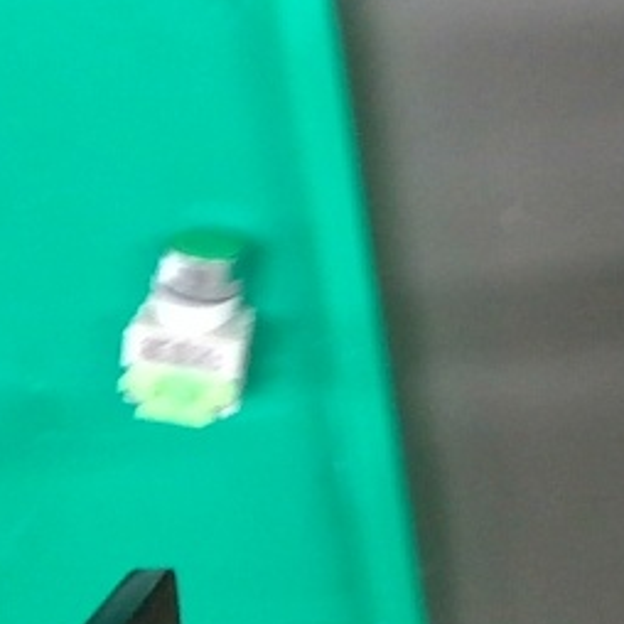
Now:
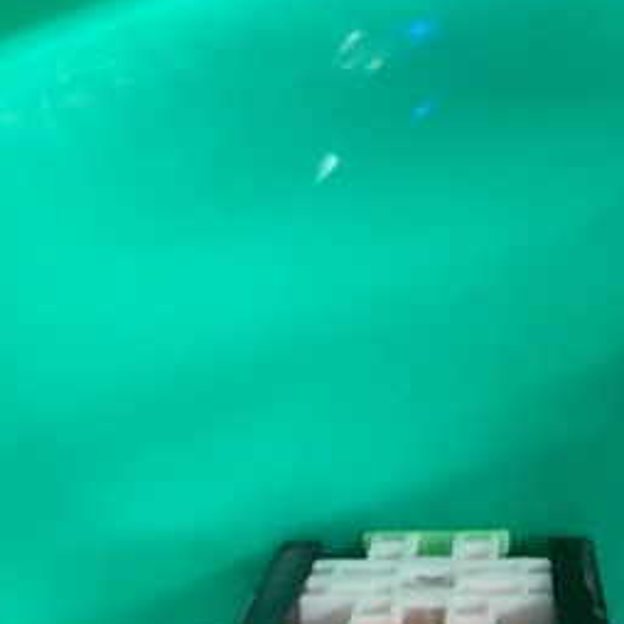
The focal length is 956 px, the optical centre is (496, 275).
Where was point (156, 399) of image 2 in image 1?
out of view
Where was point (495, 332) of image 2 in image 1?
out of view
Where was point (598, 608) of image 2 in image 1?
on the gripper
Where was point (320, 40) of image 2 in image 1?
out of view
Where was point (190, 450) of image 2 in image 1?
out of view
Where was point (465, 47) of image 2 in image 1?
out of view
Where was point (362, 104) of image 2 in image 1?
out of view
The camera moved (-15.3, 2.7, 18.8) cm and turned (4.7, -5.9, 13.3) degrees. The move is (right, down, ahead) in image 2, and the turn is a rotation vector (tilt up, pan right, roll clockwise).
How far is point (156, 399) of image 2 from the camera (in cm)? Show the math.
Match in image 1: out of view, so can't triangulate
Depth by eye: about 14.9 cm
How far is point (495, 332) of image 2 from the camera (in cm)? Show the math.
Match in image 1: out of view, so can't triangulate
Depth by eye: about 14.8 cm
